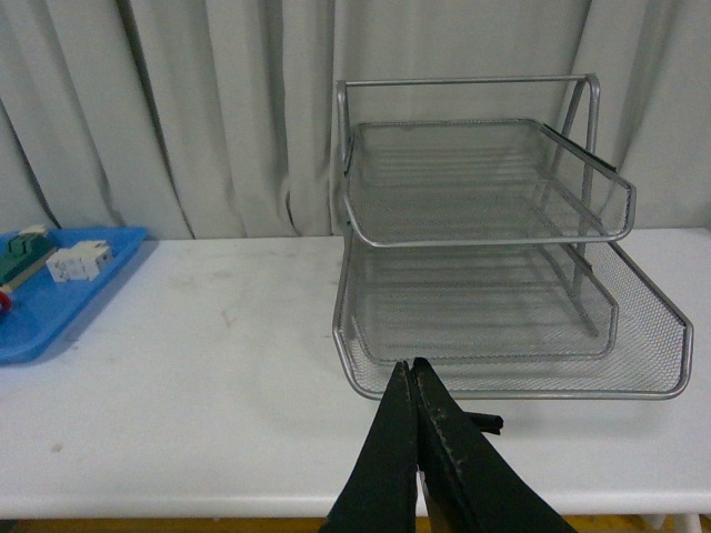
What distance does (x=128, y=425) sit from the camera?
1.389 feet

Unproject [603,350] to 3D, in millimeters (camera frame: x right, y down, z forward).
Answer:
(218, 69, 386)

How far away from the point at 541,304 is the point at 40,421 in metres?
0.559

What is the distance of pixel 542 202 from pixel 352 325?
38.1 centimetres

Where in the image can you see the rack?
[489, 240]

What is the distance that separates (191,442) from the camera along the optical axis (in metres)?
0.406

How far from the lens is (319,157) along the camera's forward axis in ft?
2.104

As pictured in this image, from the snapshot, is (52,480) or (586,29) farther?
(586,29)

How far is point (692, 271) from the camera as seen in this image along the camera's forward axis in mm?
614

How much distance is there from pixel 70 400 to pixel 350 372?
0.338 metres

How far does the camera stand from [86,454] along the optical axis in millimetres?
397

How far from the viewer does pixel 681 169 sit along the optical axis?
0.643 meters

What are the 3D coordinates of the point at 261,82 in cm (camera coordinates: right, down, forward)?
(-12.7, -25.5, 59.2)

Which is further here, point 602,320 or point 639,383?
point 602,320

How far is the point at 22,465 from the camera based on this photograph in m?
0.391

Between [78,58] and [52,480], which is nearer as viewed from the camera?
[52,480]

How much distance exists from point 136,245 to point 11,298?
17.0cm

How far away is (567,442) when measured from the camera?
14.96 inches
